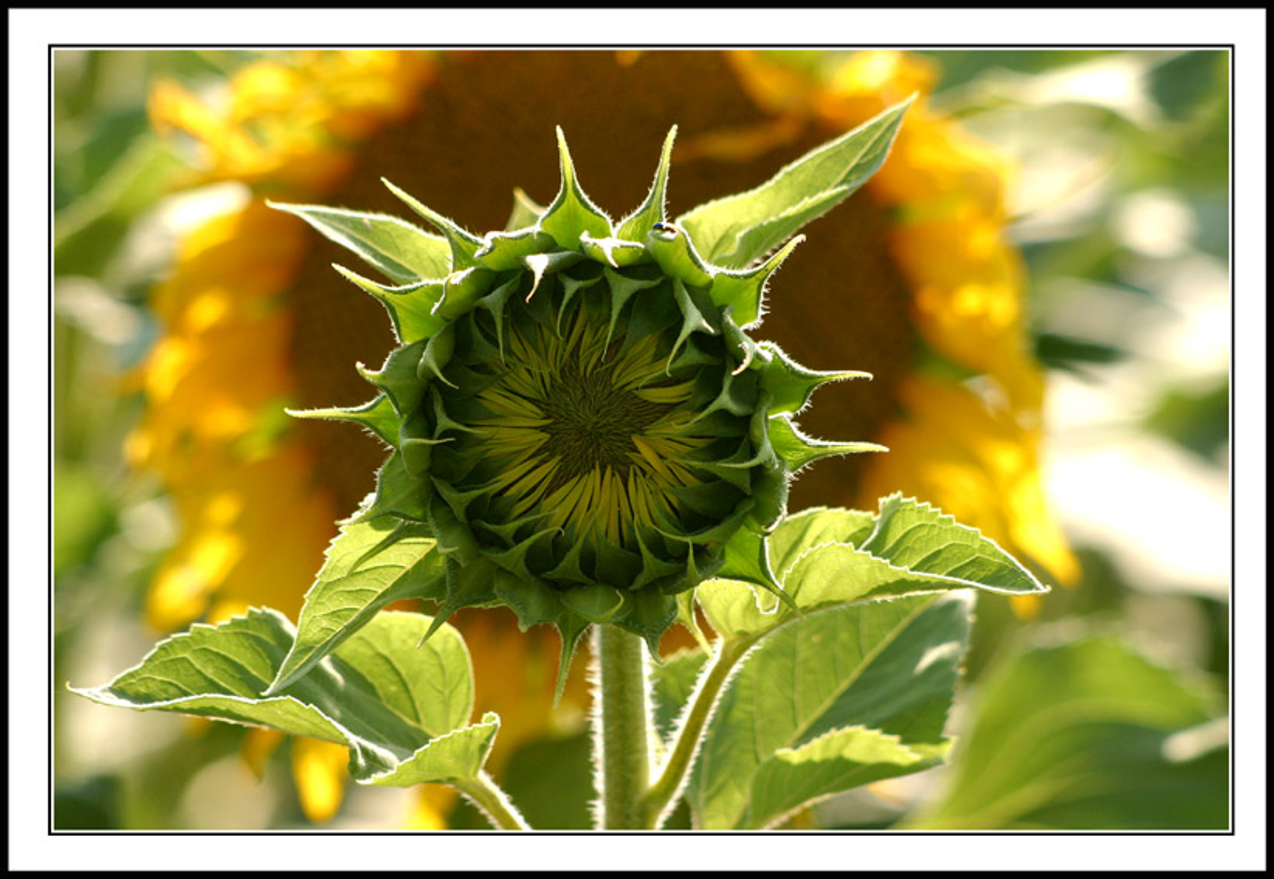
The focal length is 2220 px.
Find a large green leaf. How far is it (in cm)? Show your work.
Location: (332, 699)
Endpoints: (75, 690), (496, 718)
Size in pixels = sqrt((496 - 75)^2 + (718 - 690)^2) = 422 px
Actual size ≈ 7.7 cm
Depth = focal length * actual size / size in pixels = 2220 * 7.7 / 422 = 40.5 cm
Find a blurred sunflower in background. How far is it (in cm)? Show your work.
Location: (468, 168)
Endpoints: (151, 354), (1019, 261)
Size in pixels = sqrt((1019 - 151)^2 + (354 - 261)^2) = 873 px
Actual size ≈ 26.0 cm
Depth = focal length * actual size / size in pixels = 2220 * 26.0 / 873 = 66.1 cm
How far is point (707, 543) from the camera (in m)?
0.355
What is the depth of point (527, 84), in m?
0.660
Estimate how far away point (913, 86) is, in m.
0.624
